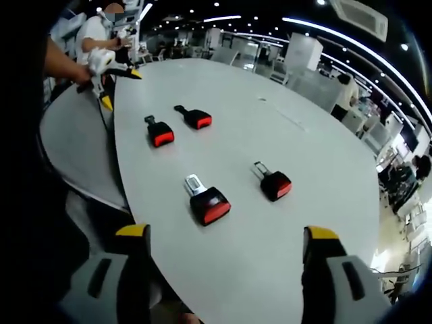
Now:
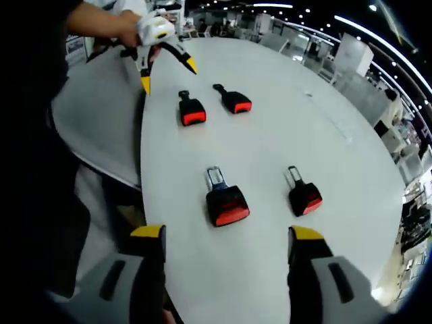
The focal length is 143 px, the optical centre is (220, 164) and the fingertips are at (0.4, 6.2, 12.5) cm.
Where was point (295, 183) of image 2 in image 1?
[263, 174]
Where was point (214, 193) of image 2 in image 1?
[196, 197]
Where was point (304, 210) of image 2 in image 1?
[277, 194]
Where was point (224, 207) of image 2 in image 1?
[208, 206]
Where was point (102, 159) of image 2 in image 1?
[89, 184]
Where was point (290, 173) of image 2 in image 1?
[257, 167]
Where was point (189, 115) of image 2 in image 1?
[158, 137]
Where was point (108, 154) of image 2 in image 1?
[93, 179]
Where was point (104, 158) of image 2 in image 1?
[90, 184]
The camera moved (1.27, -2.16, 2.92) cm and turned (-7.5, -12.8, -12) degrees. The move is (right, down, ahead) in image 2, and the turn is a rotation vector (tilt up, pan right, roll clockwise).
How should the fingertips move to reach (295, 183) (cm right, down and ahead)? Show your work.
In image 1: (263, 174)
Lens distortion: too large to triangulate
Depth by eye: about 21.7 cm
Right of the camera: about 12.7 cm
Down from the camera: about 3.1 cm
From the fingertips = (right, down, depth) - fingertips = (12.7, 3.1, 21.7) - (0.4, 6.2, 12.5) = (12.3, -3.1, 9.2) cm
Between the fingers? no
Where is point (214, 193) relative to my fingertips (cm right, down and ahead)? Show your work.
In image 1: (196, 197)
Lens distortion: small
Without the rotation = (196, 197) rotated by (7.5, 12.8, 12) degrees = (224, 175)
Parallax in y = 175 - 193 = -18 px
Pixels from centre = 175 - 164 = 11 px
Depth = (focal length * move down - pixels from centre * move ahead) / parallax = (143 * (-2.16) - 11 * 2.92) / (-18) = (-308.88 - 32.12) / (-18) = -341 / (-18) = 18.9 cm
Right of the camera = (x - centre x) * depth / focal length = (214 - 220) * 18.9 / 143 = -0.8 cm
Down from the camera = (y - centre y) * depth / focal length = (193 - 164) * 18.9 / 143 = 3.8 cm
From the fingertips = (right, down, depth) - fingertips = (-0.8, 3.8, 18.9) - (0.4, 6.2, 12.5) = (-1.2, -2.4, 6.4) cm
Between the fingers? no
